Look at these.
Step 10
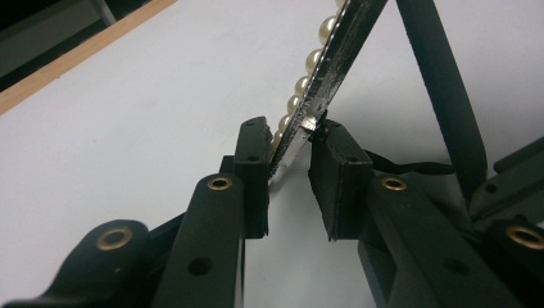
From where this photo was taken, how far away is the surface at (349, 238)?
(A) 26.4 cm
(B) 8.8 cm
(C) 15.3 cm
(B) 8.8 cm
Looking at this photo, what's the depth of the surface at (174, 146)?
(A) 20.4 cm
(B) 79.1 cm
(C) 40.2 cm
(A) 20.4 cm
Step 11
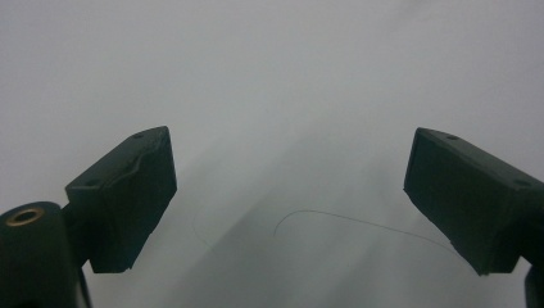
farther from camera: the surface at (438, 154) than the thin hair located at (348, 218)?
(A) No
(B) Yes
(A) No
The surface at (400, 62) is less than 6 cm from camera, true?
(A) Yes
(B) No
(B) No
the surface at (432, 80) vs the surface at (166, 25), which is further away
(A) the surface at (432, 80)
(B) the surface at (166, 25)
(B) the surface at (166, 25)
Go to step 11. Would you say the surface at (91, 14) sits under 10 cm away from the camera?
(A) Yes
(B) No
(B) No
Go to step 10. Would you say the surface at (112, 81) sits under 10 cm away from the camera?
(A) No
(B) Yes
(A) No
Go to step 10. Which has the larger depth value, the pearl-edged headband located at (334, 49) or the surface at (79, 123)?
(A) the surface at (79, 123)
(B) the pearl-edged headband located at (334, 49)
(A) the surface at (79, 123)
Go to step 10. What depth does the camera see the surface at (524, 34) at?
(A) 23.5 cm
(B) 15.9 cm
(A) 23.5 cm
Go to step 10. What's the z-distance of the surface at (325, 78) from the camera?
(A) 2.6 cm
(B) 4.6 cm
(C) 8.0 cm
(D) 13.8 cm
(C) 8.0 cm
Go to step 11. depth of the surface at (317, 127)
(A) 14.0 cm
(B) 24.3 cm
(A) 14.0 cm
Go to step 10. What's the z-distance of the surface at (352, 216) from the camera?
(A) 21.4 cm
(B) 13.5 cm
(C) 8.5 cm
(C) 8.5 cm
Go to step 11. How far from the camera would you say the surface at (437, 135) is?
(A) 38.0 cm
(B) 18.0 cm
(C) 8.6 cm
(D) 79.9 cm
(C) 8.6 cm
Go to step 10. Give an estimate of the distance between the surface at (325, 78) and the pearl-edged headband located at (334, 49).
0.9 cm
